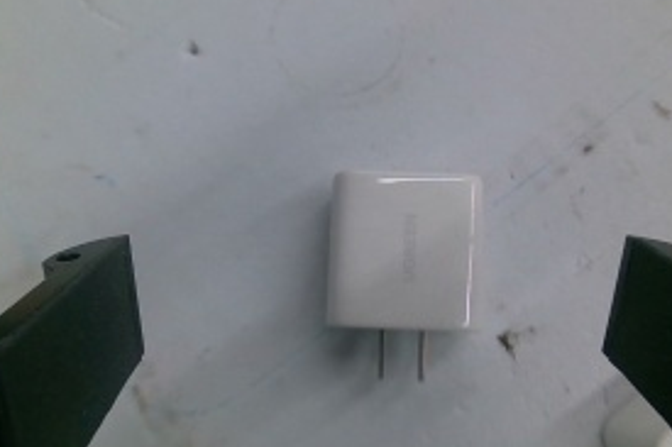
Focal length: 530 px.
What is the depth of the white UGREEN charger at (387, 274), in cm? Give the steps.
Real size: about 4.3 cm
Opposite edges: (330, 271), (474, 279)
Size in the image = sqrt((474 - 330)^2 + (279 - 271)^2) = 144 px
Depth = focal length * real size / size in the image = 530 * 4.3 / 144 = 15.8 cm
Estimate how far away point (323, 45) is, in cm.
19.7
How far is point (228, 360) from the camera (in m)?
0.180
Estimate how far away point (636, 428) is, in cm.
16.7
